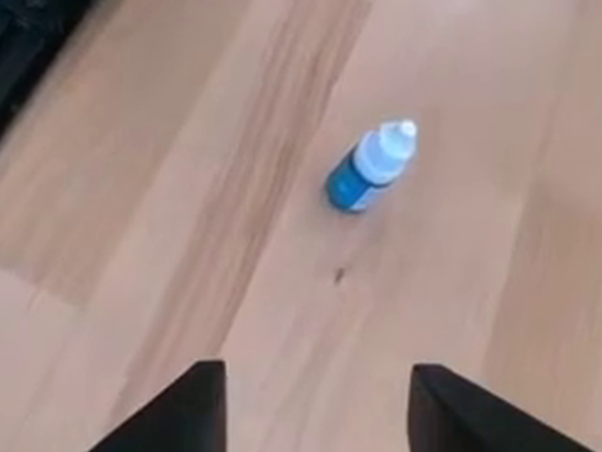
Measured from the camera, the spot at pixel 79,391 is 24.4 cm away.
The spot at pixel 151,183 appears at a camera distance of 28.2 cm.
Relative to the camera, the spot at pixel 65,1 sits at a depth of 29.1 cm.
Looking through the camera, the spot at pixel 303,261 is about 29.1 cm away.
A straight line from the spot at pixel 303,261 to the spot at pixel 106,116 would be 8.8 cm long.
For the spot at pixel 490,259 versus the spot at pixel 11,244, the deeper object is the spot at pixel 490,259.
The depth of the spot at pixel 106,116 is 28.7 cm.
